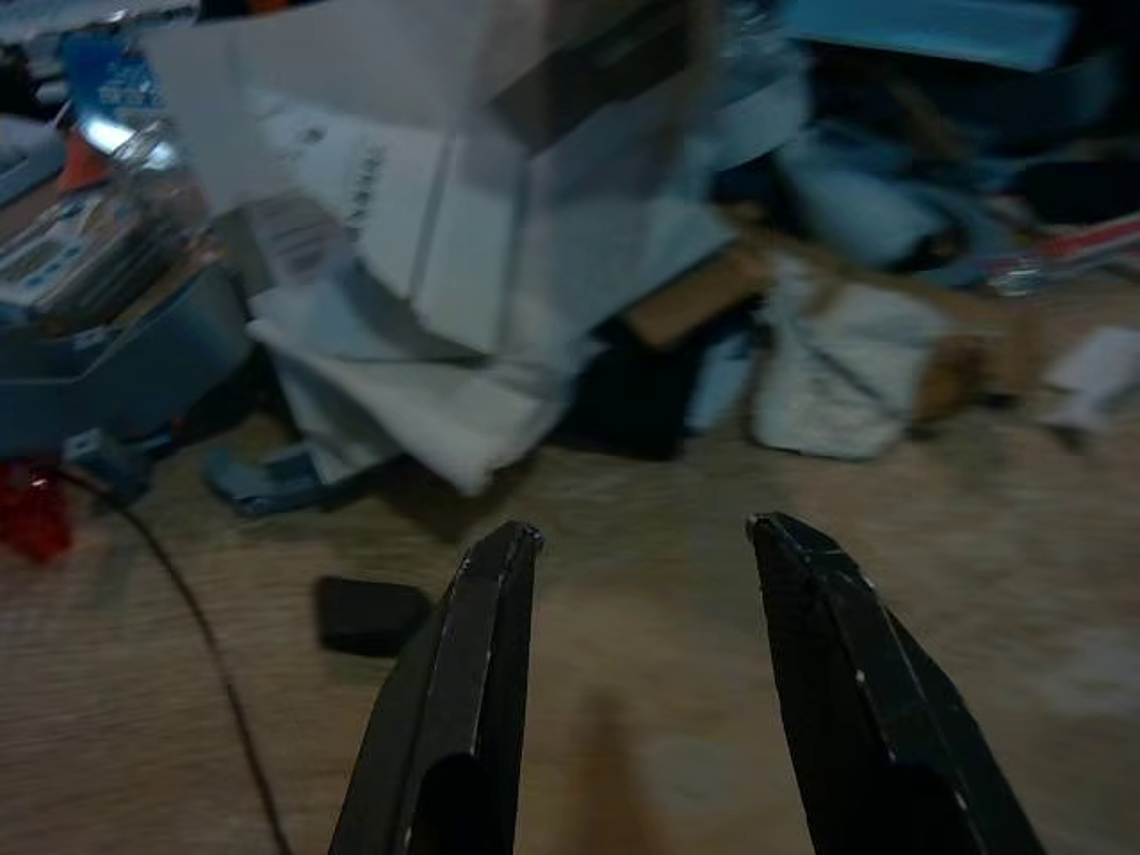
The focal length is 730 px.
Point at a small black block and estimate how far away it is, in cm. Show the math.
Position in the image: (371, 610)
Opposite edges: (365, 656), (374, 580)
Size in the image = √((374 − 365)² + (656 − 580)²) = 77 px
Actual size ≈ 2.1 cm
Distance = focal length × actual size ÷ size in the image = 730 × 2.1 ÷ 77 = 19.9 cm
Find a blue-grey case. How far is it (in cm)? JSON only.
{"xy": [125, 367], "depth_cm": 23.9}
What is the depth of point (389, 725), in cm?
7.1
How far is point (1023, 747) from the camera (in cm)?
17.4
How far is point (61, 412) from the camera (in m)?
0.246
